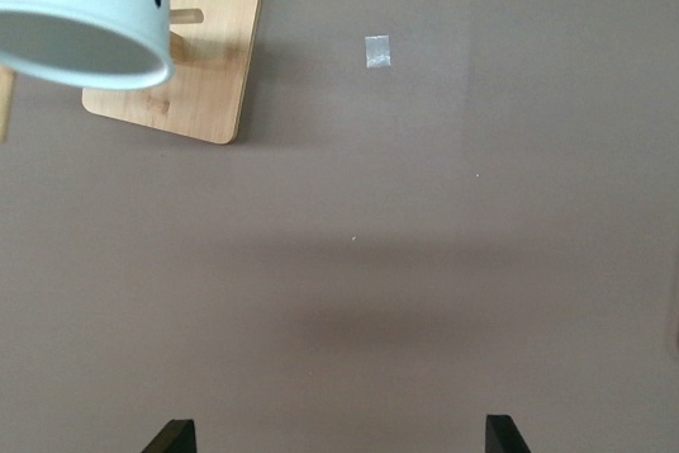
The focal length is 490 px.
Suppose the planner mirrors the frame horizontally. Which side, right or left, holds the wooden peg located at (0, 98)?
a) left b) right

b

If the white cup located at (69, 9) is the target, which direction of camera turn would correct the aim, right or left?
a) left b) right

a

